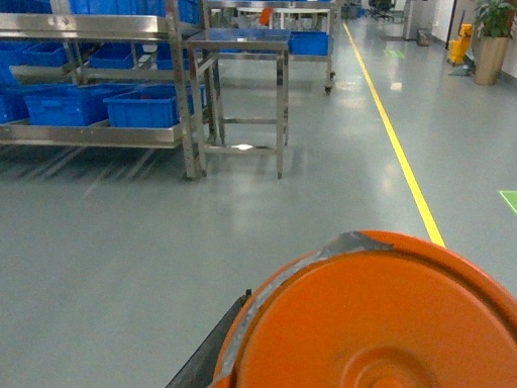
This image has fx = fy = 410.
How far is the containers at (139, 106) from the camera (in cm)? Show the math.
Actual span ≈ 36.4 cm
Endpoints: (106, 106), (177, 106)
Span in the image = 177 - 106 = 71 px
Depth = focal length · actual span / span in the image = 410 · 36.4 / 71 = 210.2 cm
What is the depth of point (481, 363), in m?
0.071
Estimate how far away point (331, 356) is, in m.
0.078
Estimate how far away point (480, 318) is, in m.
0.071
